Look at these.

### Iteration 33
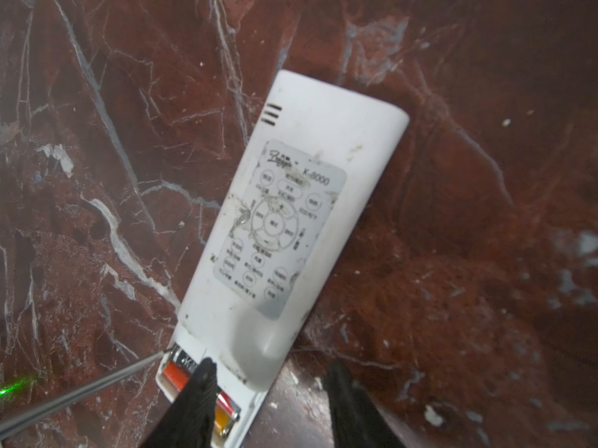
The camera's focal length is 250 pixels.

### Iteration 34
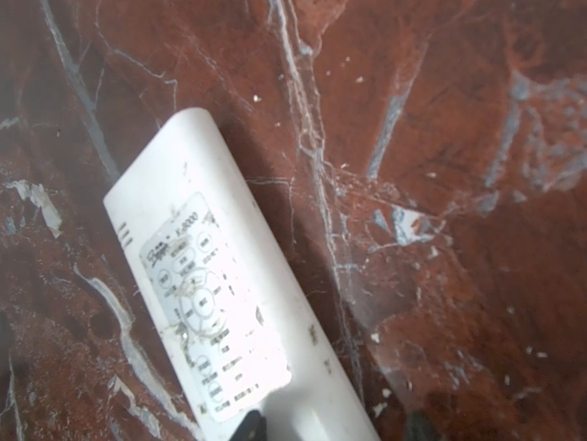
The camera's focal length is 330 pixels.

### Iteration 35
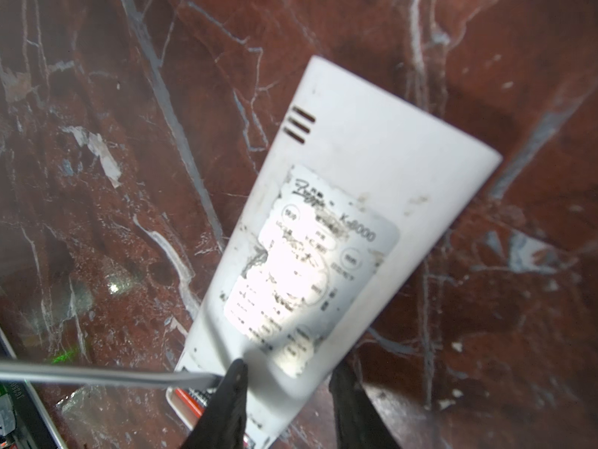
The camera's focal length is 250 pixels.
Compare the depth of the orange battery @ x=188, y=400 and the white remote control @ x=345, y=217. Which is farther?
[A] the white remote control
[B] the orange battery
[B] the orange battery
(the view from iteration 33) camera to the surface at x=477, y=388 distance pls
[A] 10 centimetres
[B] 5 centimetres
[A] 10 centimetres
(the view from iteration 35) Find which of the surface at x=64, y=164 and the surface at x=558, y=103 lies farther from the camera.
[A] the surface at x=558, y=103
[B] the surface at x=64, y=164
[B] the surface at x=64, y=164
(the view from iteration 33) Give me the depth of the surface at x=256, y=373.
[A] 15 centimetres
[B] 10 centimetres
[B] 10 centimetres
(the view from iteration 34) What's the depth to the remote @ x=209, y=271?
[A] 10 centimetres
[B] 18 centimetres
[A] 10 centimetres
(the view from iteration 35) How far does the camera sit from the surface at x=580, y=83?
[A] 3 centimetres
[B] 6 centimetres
[B] 6 centimetres
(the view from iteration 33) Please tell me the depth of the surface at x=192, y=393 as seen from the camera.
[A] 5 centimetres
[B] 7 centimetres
[B] 7 centimetres
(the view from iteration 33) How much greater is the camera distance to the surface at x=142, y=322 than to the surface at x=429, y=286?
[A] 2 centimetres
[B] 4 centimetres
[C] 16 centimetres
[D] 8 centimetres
[B] 4 centimetres
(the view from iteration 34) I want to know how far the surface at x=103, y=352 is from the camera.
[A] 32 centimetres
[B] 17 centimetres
[B] 17 centimetres
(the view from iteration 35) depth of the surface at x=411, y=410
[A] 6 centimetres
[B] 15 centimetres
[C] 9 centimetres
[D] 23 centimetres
[C] 9 centimetres
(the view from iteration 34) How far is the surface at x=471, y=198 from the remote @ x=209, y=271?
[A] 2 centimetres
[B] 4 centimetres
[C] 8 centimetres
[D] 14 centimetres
[C] 8 centimetres
